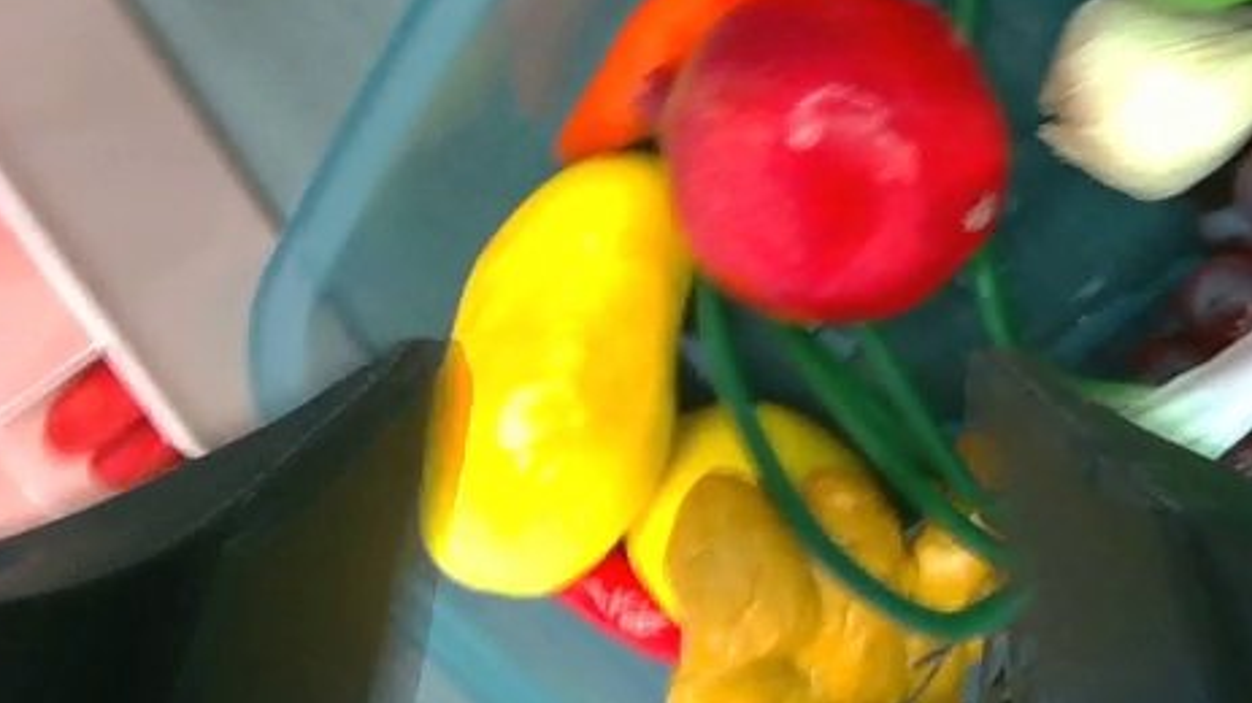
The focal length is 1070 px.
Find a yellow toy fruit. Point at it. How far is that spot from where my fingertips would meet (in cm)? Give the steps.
Where the fingertips would meet: at (714, 368), depth ≈ 14.9 cm
Yellow toy fruit: at (552, 423), depth ≈ 25.4 cm
Ahead = object depth - fingertip depth = 25.4 - 14.9 = 10.5 cm
Right of the fingertips ≈ -4.1 cm
Down from the fingertips ≈ 2.6 cm
Straight-line distance = √(ahead² + right² + down²) = √(10.5² + (-4.1)² + 2.6²) = 11.6 cm
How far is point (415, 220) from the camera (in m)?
0.353
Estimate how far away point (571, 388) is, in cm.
25.6
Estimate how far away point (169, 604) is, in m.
0.071
